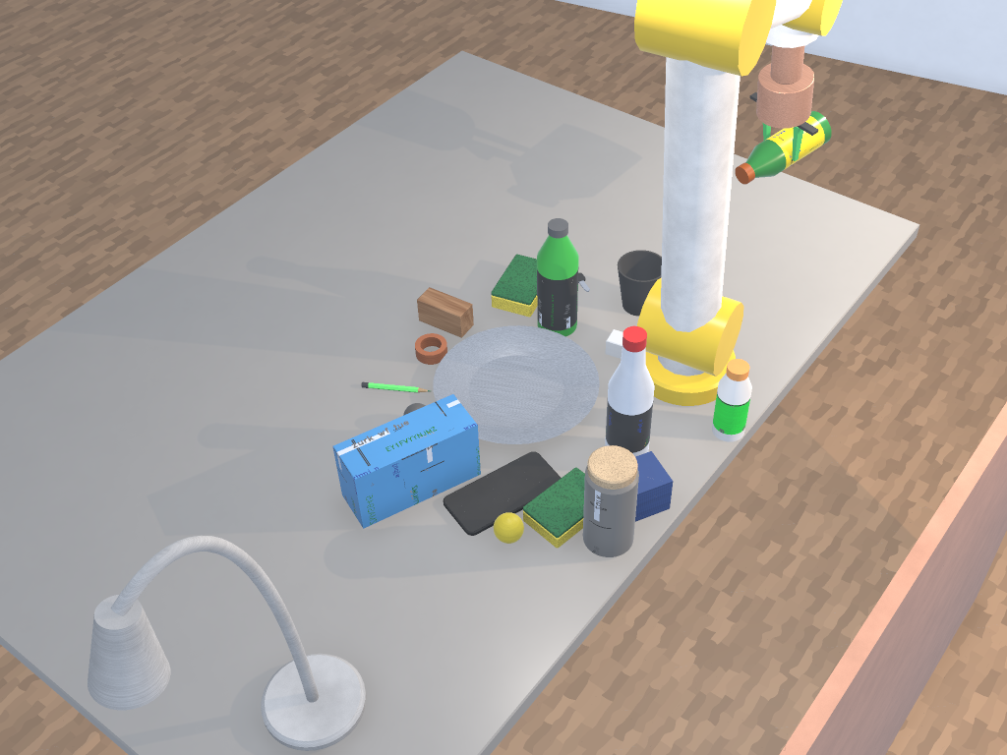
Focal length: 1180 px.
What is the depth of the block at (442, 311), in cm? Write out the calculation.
True size ≈ 9.2 cm
Edge pixels: (417, 301), (473, 323)
Size in pixels = √((473 - 417)² + (323 - 301)²) = 60 px
Distance = focal length × true size / size in pixels = 1180 × 9.2 / 60 = 180.9 cm
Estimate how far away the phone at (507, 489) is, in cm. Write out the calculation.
True size ≈ 15.2 cm
Edge pixels: (454, 518), (549, 467)
Size in pixels = √((549 - 454)² + (518 - 467)²) = 108 px
Distance = focal length × true size / size in pixels = 1180 × 15.2 / 108 = 166.1 cm
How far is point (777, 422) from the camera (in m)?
2.790
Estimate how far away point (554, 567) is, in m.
1.504
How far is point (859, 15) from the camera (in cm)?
379.4
